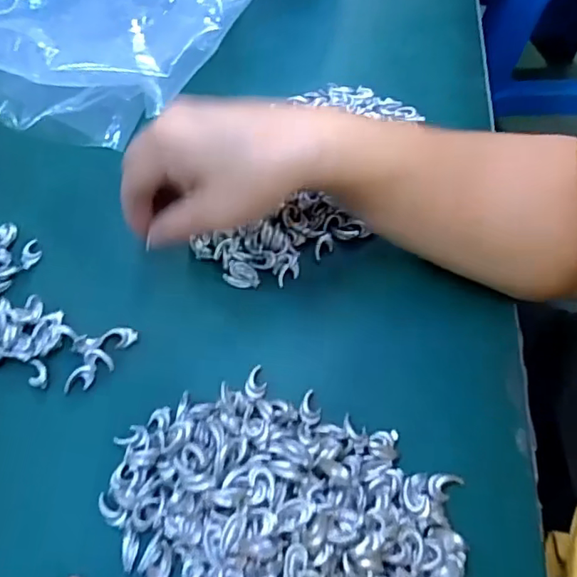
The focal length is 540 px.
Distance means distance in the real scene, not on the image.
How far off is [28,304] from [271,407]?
167 mm

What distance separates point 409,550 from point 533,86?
1116 millimetres

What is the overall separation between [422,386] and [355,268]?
0.267 feet

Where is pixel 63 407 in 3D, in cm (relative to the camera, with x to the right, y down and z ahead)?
(-13.4, 6.8, 32.0)

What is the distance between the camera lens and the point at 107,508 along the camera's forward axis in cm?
29.4

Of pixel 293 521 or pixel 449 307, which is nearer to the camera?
pixel 293 521

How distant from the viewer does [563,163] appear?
316mm

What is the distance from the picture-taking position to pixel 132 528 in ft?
0.948

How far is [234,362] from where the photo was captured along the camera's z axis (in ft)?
1.114

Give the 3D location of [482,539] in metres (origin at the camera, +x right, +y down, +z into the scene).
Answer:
(0.093, 0.121, 0.298)

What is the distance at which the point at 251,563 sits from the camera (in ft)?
0.877

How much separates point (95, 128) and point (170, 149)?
190 millimetres

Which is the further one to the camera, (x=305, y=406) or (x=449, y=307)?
(x=449, y=307)

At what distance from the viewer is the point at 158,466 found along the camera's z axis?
297mm

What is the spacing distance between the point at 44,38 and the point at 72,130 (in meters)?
0.081

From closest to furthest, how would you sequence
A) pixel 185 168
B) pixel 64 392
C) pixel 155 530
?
pixel 185 168 → pixel 155 530 → pixel 64 392

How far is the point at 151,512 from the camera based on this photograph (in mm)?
294

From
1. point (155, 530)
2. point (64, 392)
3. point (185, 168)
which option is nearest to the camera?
point (185, 168)

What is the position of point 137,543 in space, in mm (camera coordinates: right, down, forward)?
(-78, 126, 287)

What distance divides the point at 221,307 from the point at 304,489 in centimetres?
11.8

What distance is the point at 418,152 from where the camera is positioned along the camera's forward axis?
294 mm

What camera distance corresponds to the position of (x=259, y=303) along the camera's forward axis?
0.351m
